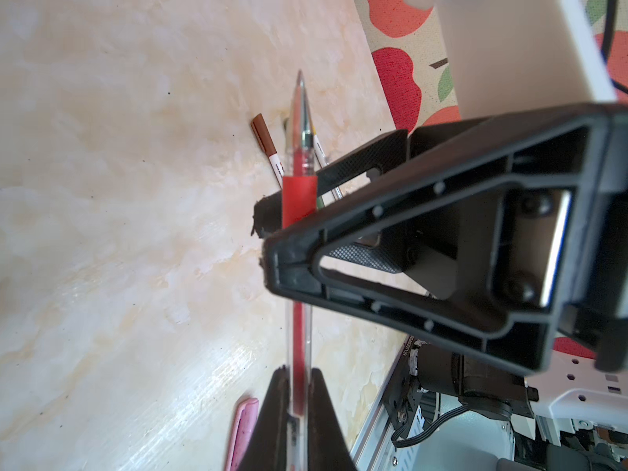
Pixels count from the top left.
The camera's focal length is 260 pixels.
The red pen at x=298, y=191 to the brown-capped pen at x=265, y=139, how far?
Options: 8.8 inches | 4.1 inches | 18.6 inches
8.8 inches
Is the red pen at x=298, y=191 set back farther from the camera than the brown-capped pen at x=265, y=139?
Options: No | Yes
No
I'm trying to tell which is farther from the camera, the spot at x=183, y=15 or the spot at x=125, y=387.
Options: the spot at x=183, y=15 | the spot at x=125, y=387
the spot at x=183, y=15
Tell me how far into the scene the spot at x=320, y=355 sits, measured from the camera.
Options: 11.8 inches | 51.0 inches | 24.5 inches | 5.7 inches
11.8 inches
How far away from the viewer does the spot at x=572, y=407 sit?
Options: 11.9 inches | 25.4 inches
11.9 inches
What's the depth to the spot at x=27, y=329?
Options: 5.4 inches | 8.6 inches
5.4 inches
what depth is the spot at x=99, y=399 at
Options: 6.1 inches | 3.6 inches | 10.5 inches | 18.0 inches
6.1 inches
